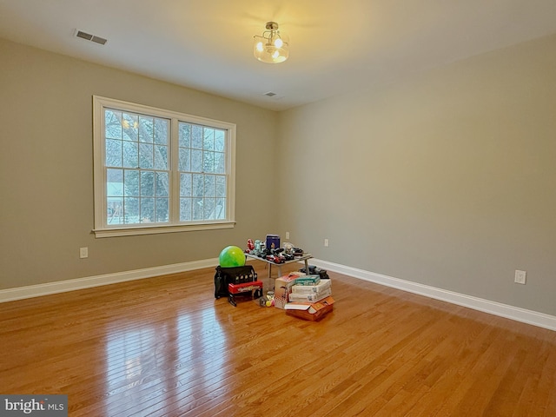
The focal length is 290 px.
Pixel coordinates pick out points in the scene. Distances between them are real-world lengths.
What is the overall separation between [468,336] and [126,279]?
3.86 meters

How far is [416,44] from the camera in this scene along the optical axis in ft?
9.36

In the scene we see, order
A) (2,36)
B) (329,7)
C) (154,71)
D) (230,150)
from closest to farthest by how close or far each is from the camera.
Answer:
(329,7), (2,36), (154,71), (230,150)

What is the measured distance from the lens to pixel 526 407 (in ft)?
5.48

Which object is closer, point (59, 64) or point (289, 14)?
point (289, 14)

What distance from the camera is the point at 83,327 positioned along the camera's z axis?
247 cm

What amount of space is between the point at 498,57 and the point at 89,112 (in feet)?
14.9

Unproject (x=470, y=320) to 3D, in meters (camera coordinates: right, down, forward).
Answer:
(1.89, 1.09, 2.81)

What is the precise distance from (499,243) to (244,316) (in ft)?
8.87

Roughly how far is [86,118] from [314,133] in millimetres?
3182

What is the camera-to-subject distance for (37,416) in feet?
5.06

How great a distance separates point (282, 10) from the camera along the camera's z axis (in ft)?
7.77

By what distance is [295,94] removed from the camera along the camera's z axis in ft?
14.4

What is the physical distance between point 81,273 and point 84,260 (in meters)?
0.16

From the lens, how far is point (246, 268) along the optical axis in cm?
330

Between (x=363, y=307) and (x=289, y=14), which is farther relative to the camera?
(x=363, y=307)

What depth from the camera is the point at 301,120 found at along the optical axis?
4953 millimetres

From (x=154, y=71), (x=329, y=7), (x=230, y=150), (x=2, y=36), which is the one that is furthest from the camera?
(x=230, y=150)

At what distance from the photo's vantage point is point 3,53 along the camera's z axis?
2.93 metres

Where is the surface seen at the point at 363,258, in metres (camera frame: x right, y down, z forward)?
(1.23, 0.72, 4.14)

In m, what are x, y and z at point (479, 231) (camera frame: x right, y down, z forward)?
(2.17, 0.25, 3.08)

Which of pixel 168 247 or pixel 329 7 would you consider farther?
pixel 168 247

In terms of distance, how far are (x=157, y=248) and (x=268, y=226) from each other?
6.65 feet
